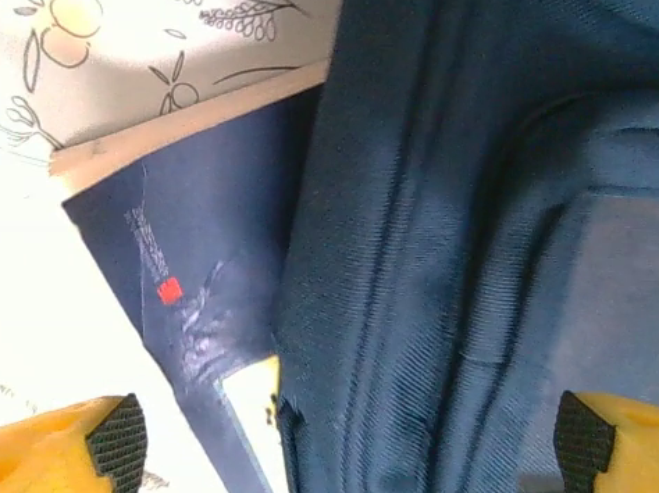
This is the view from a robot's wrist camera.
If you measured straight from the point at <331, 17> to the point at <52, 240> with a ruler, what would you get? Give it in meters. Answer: 0.093
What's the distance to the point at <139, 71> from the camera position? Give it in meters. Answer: 0.128
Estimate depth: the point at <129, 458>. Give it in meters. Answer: 0.091
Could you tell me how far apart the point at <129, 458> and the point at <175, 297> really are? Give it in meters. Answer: 0.053
